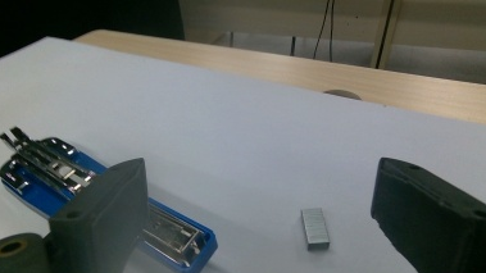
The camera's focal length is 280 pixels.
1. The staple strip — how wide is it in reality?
0.5 inches
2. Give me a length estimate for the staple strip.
1.0 inches
